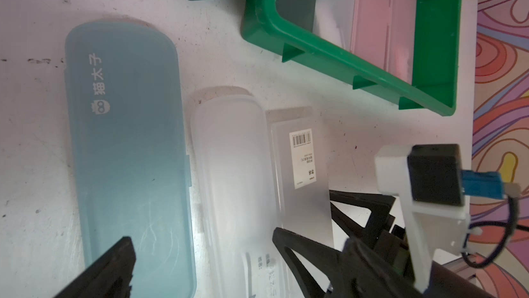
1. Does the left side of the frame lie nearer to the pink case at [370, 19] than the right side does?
No.
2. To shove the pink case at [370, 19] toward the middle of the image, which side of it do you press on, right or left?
Right.
